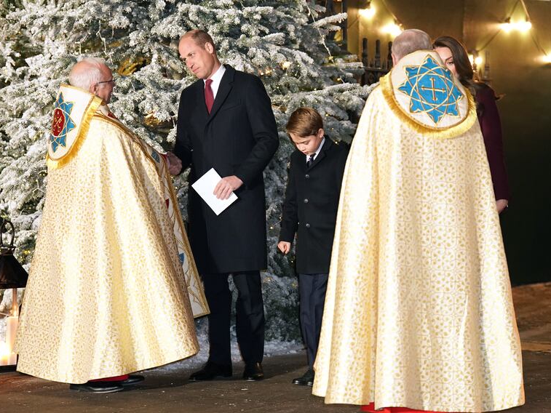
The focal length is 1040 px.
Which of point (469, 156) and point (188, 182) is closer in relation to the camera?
point (469, 156)

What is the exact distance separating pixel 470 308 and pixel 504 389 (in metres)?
0.38

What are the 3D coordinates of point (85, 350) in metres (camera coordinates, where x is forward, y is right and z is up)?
(5.18, -0.94, -0.71)

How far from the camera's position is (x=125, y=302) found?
5.28 m

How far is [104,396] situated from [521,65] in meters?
7.05

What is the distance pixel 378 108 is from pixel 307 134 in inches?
39.8

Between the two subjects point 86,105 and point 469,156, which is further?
point 86,105

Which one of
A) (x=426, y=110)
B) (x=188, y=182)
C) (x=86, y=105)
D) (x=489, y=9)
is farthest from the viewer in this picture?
(x=489, y=9)

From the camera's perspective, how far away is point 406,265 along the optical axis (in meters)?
4.41

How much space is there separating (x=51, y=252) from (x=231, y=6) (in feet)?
7.99

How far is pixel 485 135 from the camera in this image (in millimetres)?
5176

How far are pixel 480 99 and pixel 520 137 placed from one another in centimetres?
589

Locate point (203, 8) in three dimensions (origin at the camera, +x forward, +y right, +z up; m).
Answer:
(6.87, -0.47, 1.31)

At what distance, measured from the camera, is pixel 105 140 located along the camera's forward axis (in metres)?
5.34

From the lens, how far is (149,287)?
17.2 feet

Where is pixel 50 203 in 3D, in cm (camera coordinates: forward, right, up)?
(546, -118, 2)

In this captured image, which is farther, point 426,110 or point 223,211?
point 223,211

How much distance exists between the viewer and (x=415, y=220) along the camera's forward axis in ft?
14.6

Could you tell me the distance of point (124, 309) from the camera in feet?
17.3

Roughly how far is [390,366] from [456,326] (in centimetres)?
35

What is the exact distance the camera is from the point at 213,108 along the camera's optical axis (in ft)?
19.1

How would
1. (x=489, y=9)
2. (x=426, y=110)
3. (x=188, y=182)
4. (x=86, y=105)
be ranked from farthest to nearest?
1. (x=489, y=9)
2. (x=188, y=182)
3. (x=86, y=105)
4. (x=426, y=110)

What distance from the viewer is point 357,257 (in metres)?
4.44
